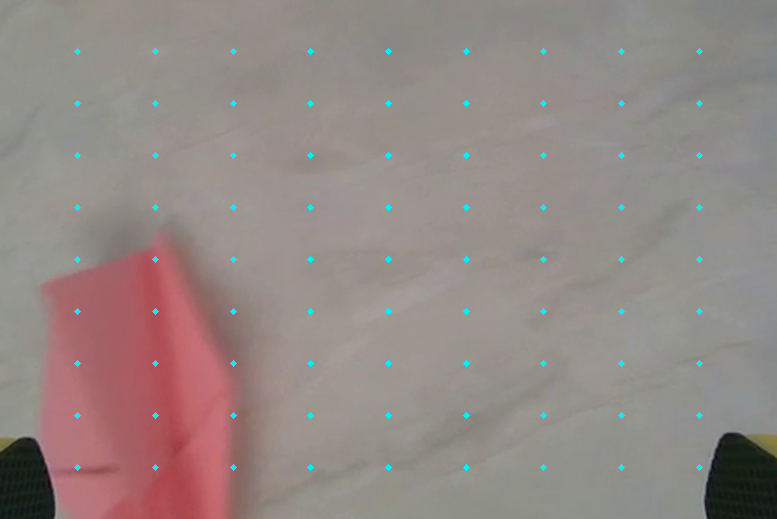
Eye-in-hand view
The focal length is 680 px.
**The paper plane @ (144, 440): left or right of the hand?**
left

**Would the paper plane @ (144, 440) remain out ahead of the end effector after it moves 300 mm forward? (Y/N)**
N

